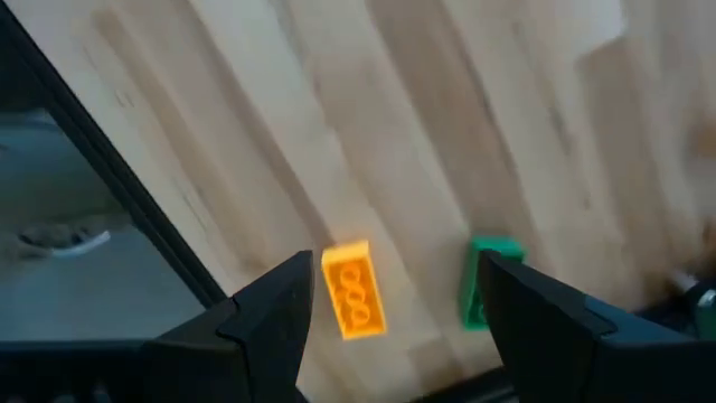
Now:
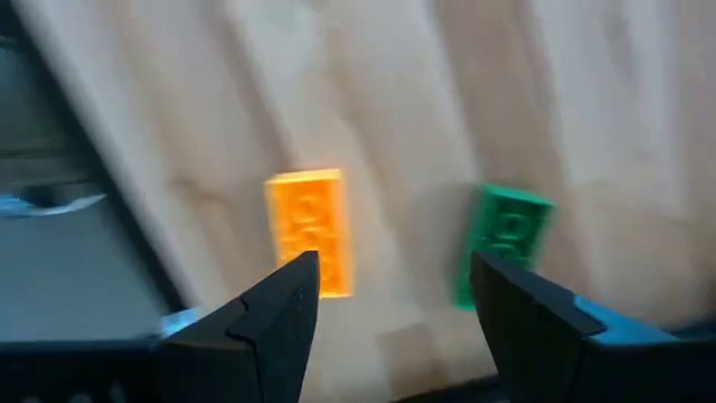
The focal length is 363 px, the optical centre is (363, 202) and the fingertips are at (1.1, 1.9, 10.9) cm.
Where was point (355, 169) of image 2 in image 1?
[379, 239]
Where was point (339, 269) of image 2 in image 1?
[377, 314]
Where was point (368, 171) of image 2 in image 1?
[389, 240]
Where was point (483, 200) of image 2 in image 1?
[475, 253]
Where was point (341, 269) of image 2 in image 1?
[379, 314]
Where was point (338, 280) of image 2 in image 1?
[377, 322]
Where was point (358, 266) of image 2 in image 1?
[389, 306]
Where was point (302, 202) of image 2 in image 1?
[346, 272]
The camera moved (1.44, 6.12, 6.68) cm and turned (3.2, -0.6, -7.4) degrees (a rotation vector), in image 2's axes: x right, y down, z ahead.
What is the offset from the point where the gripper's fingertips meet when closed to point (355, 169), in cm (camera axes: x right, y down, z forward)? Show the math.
Match in image 1: (379, 239)
Lens distortion: small
With the camera's turn undone = (379, 239) rotated by (-3.2, 0.6, 7.4) degrees = (377, 262)
Disparity in y = 262 - 169 = 93 px
Pixels from centre = 262 - 202 = 60 px
Depth = (focal length * move down - pixels from centre * move ahead) / disparity = (363 * 6.12 - 60 * 6.68) / 93 = (2221.56 - 400.8) / 93 = 1820.76 / 93 = 19.6 cm
Right of the camera = (x - centre x) * depth / focal length = (355 - 363) * 19.6 / 363 = -0.4 cm
Down from the camera = (y - centre y) * depth / focal length = (169 - 202) * 19.6 / 363 = -1.8 cm
Offset = (right, down, depth) - fingertips = (-0.4, -1.8, 19.6) - (1.1, 1.9, 10.9) = (-1.5, -3.7, 8.7) cm
If I closed now, would that point be between the fingertips? no
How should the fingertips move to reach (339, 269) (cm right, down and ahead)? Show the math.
Match in image 1: (377, 314)
Lens distortion: small
With the camera's turn undone = (377, 314) rotated by (-3.2, 0.6, 7.4) degrees = (365, 338)
Disparity in y = 338 - 269 = 69 px
Pixels from centre = 338 - 202 = 136 px
Depth = (focal length * move down - pixels from centre * move ahead) / disparity = (363 * 6.12 - 136 * 6.68) / 69 = (2221.56 - 908.48) / 69 = 1313.08 / 69 = 19.0 cm
Right of the camera = (x - centre x) * depth / focal length = (339 - 363) * 19.0 / 363 = -1.3 cm
Down from the camera = (y - centre y) * depth / focal length = (269 - 202) * 19.0 / 363 = 3.5 cm
Offset = (right, down, depth) - fingertips = (-1.3, 3.5, 19.0) - (1.1, 1.9, 10.9) = (-2.4, 1.6, 8.1) cm
If I closed now, would that point be between the fingertips? no
